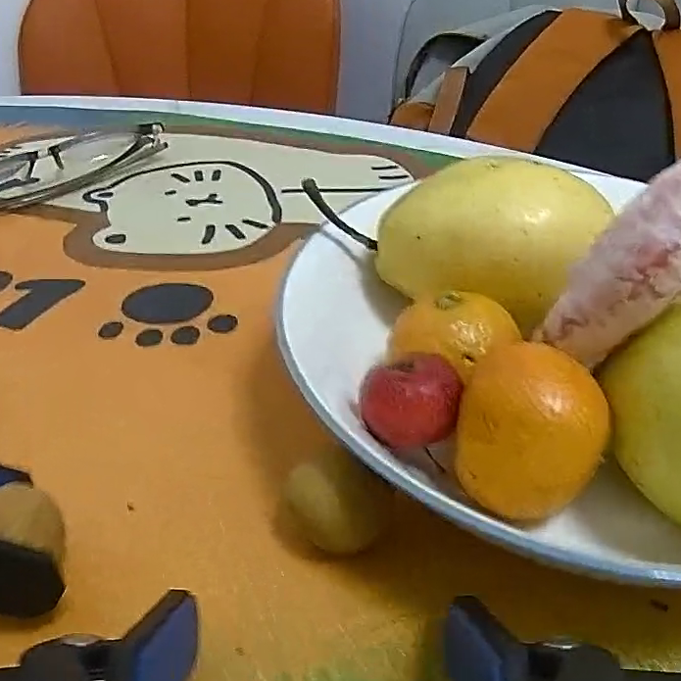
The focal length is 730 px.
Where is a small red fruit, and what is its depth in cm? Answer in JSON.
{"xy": [413, 398], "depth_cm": 17.4}
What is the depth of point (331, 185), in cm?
36.7
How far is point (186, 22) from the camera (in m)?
0.95
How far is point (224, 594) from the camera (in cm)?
18.0
